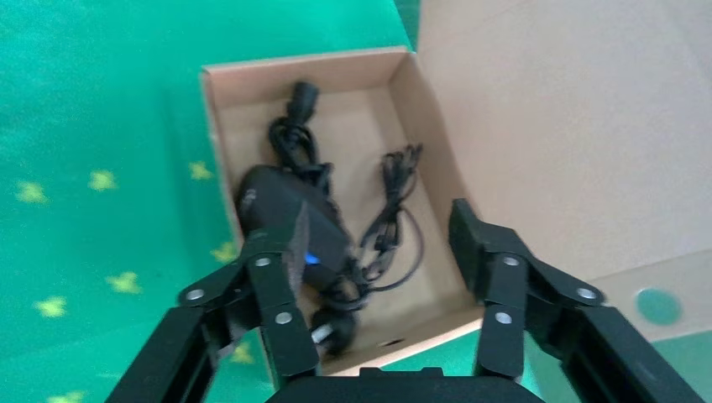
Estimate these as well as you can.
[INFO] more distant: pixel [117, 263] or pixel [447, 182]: pixel [447, 182]
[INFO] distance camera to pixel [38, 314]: 26.4 centimeters
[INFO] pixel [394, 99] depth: 40.3 centimeters
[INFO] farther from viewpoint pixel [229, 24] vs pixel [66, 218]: pixel [229, 24]
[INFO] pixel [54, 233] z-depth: 28.3 centimeters
